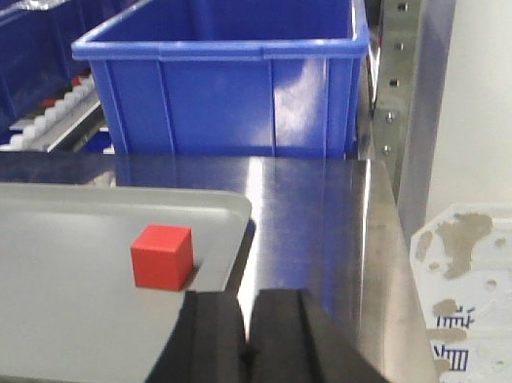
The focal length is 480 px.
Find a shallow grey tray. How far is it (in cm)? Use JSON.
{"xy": [42, 308], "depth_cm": 34.5}
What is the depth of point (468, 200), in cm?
78.6
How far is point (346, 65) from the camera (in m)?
0.541
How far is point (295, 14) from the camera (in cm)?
89.3
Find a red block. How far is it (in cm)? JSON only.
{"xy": [161, 251], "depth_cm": 34.3}
